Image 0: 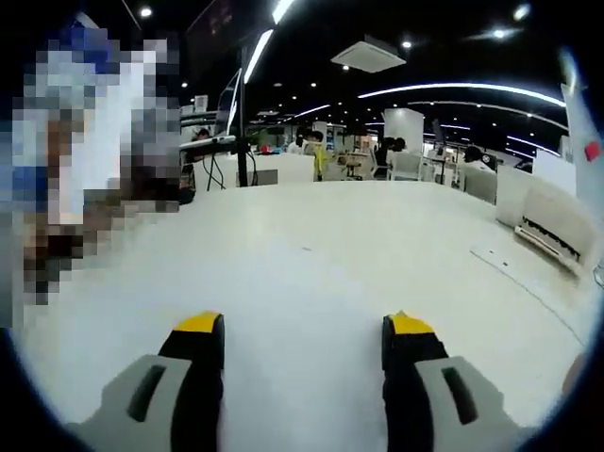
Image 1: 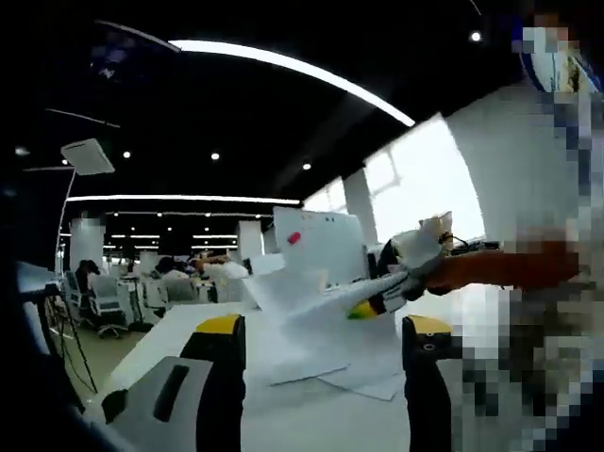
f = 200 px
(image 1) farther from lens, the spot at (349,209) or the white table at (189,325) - The spot at (349,209)
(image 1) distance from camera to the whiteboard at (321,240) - 155 centimeters
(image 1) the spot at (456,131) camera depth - 208 centimeters
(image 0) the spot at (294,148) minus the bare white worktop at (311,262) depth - 244 centimeters
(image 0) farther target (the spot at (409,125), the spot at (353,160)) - The spot at (409,125)
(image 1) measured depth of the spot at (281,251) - 132 centimeters
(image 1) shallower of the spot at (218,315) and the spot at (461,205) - The spot at (218,315)
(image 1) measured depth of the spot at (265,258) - 121 centimeters
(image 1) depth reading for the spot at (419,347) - 6 centimeters
